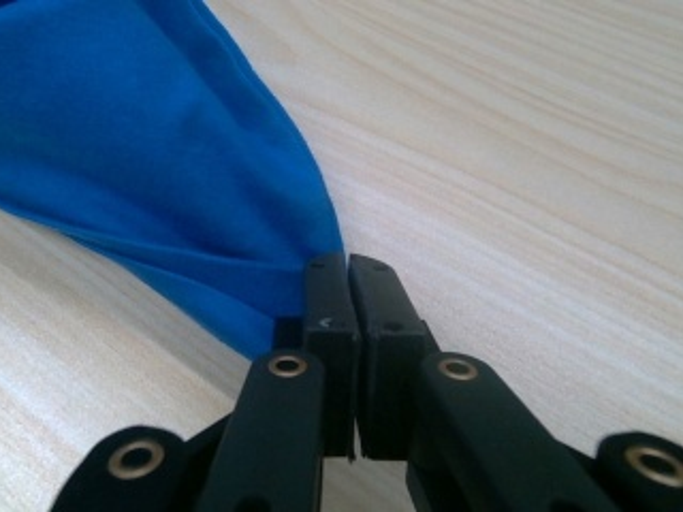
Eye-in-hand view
[request] Could you estimate how far the spot at (513, 212) is from the camera?
Options: 7.8 inches | 5.5 inches | 2.7 inches | 3.9 inches
[reply] 5.5 inches
[request] Could you estimate how far the cloth near (114, 150) is from the camera?
Options: 3.2 inches | 4.6 inches
[reply] 4.6 inches
[request] Could you estimate how far the spot at (494, 101) is from the camera?
Options: 6.3 inches | 2.9 inches | 4.3 inches
[reply] 6.3 inches
[request] Could you estimate how far the spot at (259, 173) is from the camera?
Options: 7.2 inches | 4.7 inches
[reply] 4.7 inches
[request] Could you estimate how far the spot at (387, 282) is from the camera?
Options: 3.6 inches | 5.5 inches
[reply] 3.6 inches
[request] Could you estimate how far the spot at (408, 184) is from the camera?
Options: 11.2 inches | 5.5 inches
[reply] 5.5 inches
